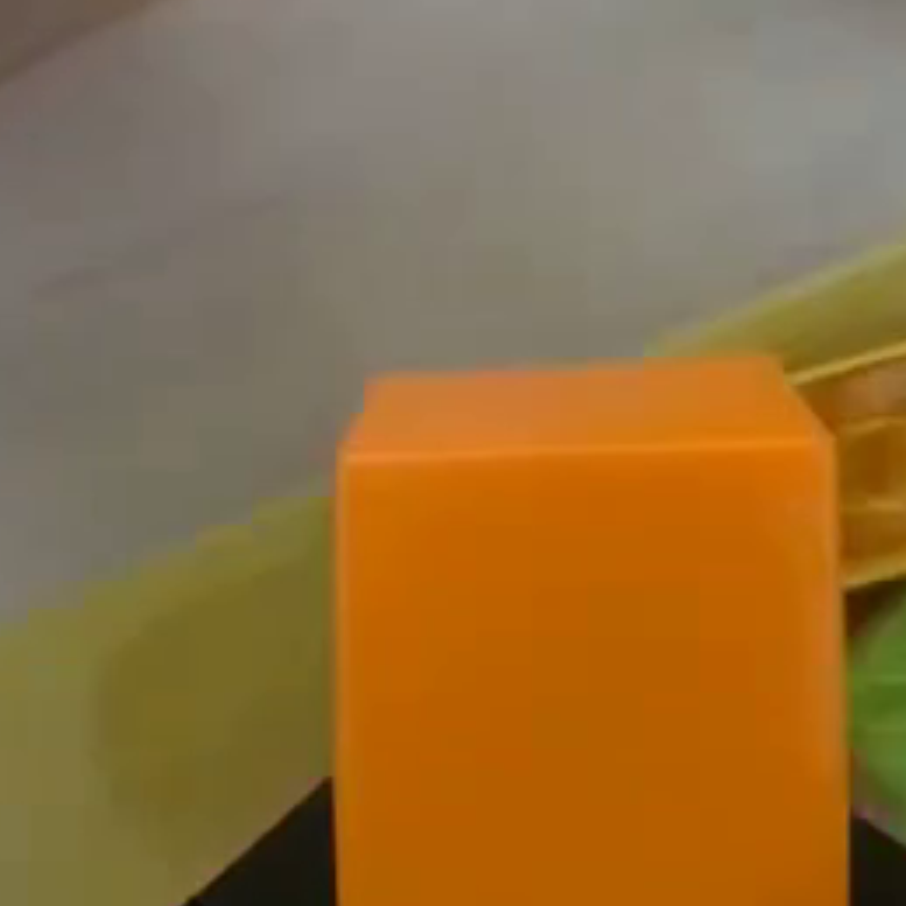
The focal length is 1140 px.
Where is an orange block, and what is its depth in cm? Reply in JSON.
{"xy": [592, 722], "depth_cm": 6.9}
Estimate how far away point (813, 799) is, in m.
0.07
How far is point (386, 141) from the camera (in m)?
0.18
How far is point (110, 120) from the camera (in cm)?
18.8
